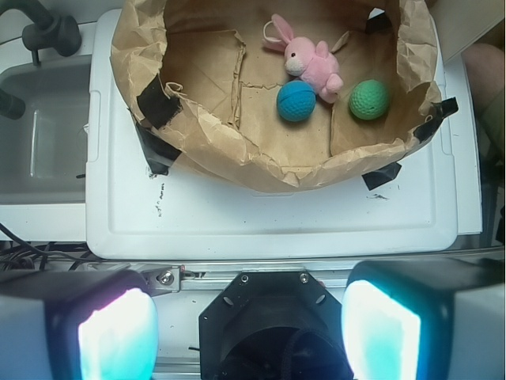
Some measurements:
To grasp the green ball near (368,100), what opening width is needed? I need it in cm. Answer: Something like 3.8 cm.
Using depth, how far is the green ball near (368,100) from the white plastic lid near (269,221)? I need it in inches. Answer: Around 6.2 in.
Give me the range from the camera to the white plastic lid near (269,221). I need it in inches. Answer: The camera is 11.0 in from the white plastic lid near (269,221).
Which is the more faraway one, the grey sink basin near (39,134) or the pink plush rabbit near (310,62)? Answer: The grey sink basin is the farther one.
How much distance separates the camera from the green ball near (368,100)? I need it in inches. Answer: I'd estimate 10.0 in.
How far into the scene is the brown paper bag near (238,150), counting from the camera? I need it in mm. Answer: 162 mm.
